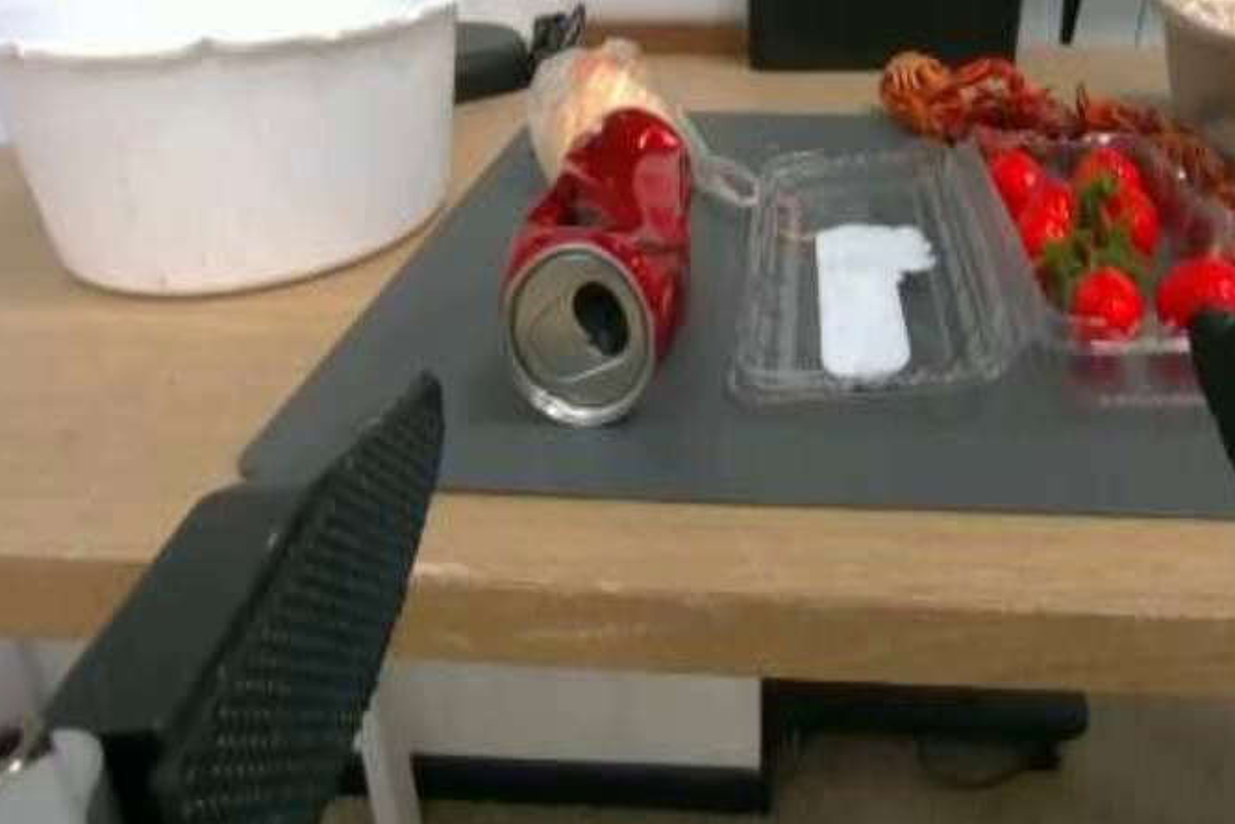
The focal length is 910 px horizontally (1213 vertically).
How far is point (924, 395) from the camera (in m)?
0.319
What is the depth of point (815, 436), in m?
0.314
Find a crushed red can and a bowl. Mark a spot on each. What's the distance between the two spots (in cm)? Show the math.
Crushed red can: at (597, 278), depth ≈ 30.4 cm
Bowl: at (232, 121), depth ≈ 38.5 cm
Difference in the image plane ≈ 17.6 cm
Depth difference = 38.5 - 30.4 = 8.1 cm
Straight-line distance = √(difference in the image plane² + depth difference²) = √(17.6² + 8.1²) = 19.4 cm
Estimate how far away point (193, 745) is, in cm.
6.9
